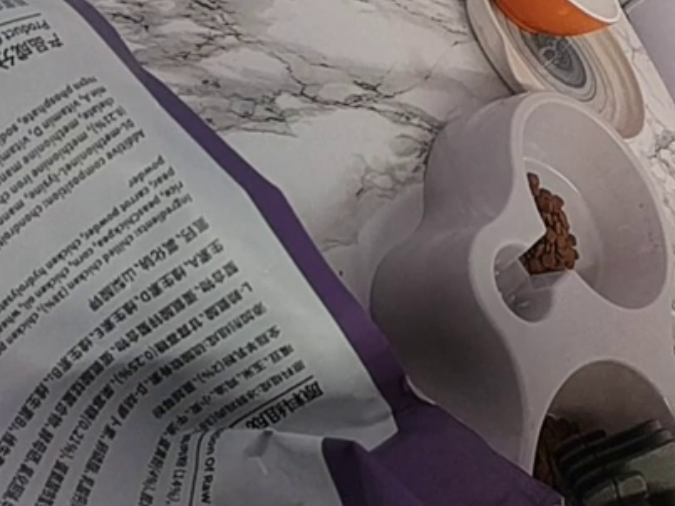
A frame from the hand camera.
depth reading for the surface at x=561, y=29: 0.358 m.
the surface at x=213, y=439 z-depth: 0.110 m.
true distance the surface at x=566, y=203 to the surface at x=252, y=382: 0.270 m.
